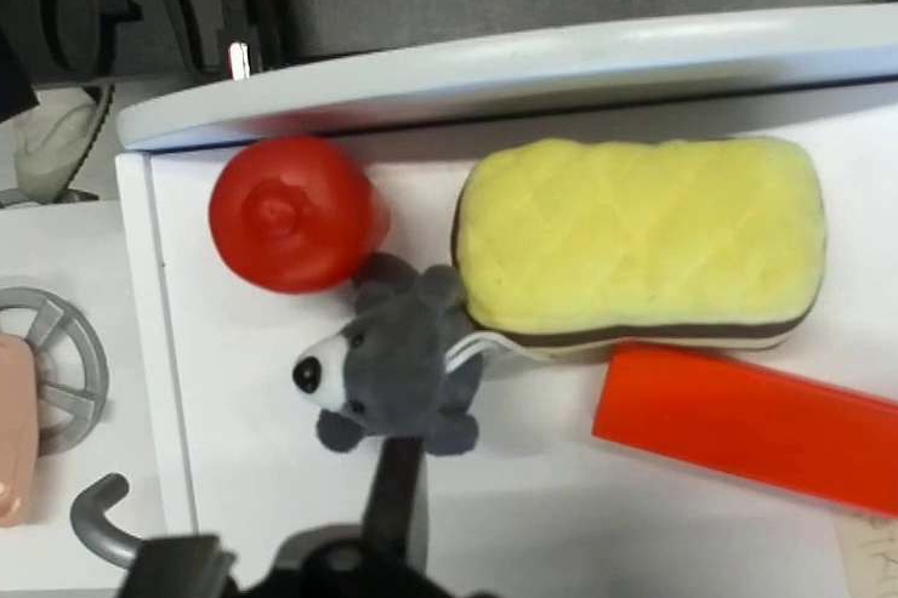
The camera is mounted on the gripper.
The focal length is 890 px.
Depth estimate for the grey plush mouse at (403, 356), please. 20.5 cm.
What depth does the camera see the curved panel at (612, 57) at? 18.9 cm.
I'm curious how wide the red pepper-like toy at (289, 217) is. 3.9 cm.
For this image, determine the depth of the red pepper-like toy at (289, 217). 20.7 cm.
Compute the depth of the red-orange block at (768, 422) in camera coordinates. 23.3 cm.
